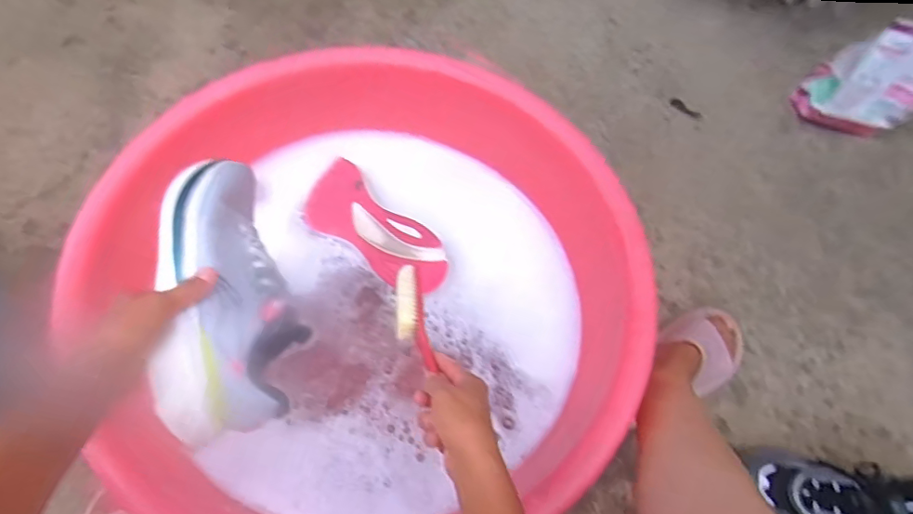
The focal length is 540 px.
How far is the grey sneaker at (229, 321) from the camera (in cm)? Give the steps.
Opposite edges: (224, 159), (207, 442)
Actual size across the view ≈ 26.2 cm
Size in the image = sqrt((224 - 207)^2 + (442 - 159)^2) = 284 px
Depth = focal length * actual size / size in the image = 540 * 26.2 / 284 = 49.8 cm
